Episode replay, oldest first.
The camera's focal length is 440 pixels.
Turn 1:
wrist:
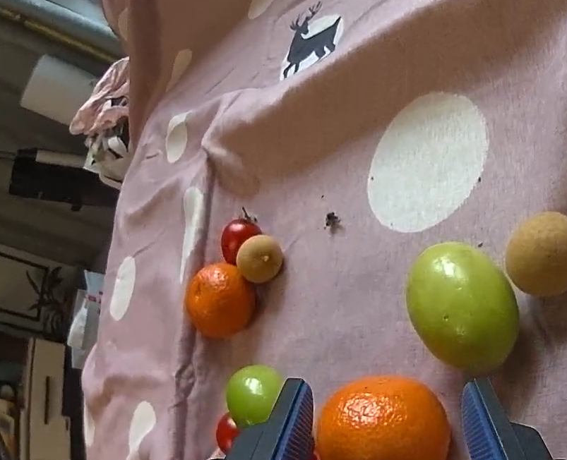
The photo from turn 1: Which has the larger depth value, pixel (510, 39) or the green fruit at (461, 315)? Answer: pixel (510, 39)
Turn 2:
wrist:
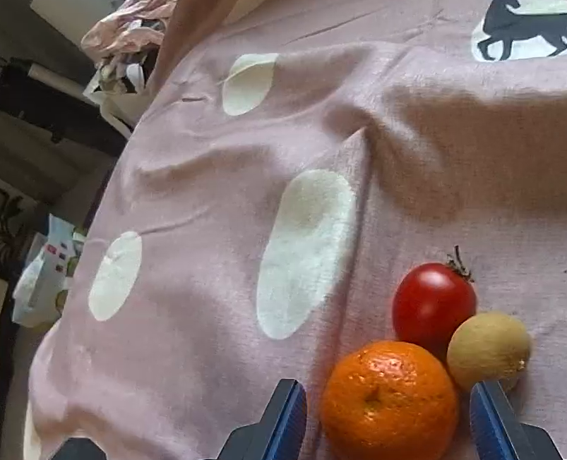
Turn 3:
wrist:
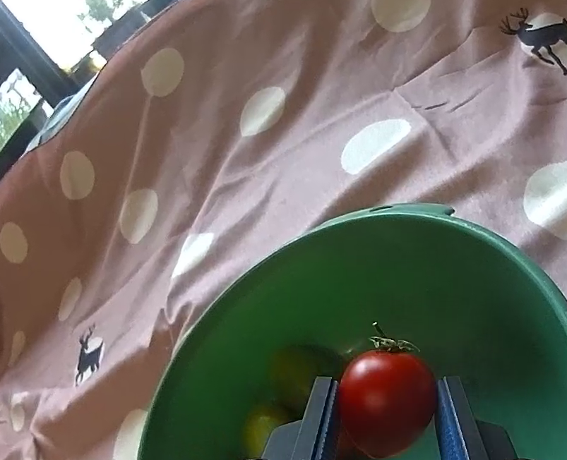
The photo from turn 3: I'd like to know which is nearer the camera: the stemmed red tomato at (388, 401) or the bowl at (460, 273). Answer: the stemmed red tomato
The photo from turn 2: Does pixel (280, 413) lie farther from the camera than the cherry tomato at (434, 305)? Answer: no
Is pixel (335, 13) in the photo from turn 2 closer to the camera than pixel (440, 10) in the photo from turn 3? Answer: yes
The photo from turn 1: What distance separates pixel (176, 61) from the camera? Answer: 601 millimetres
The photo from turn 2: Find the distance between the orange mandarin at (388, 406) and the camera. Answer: 110 millimetres
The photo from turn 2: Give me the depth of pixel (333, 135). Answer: 197 millimetres
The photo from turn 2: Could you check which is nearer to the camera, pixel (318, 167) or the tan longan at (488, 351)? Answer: the tan longan at (488, 351)
